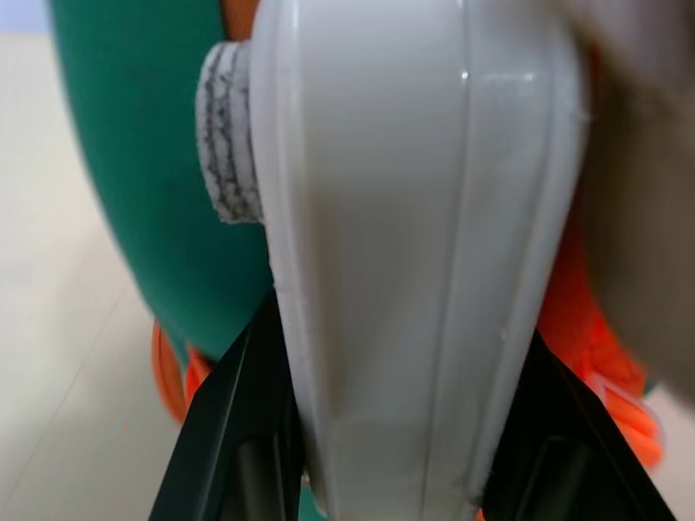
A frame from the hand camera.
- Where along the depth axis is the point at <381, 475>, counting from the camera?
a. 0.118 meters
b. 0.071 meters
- b.
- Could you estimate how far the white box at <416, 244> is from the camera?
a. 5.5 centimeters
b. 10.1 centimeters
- a.
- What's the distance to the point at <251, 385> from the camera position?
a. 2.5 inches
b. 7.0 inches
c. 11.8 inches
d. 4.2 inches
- a.
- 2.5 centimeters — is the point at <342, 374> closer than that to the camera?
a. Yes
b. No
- b.
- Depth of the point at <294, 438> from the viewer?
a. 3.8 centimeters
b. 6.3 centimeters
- b.
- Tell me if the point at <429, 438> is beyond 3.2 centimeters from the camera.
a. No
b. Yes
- b.
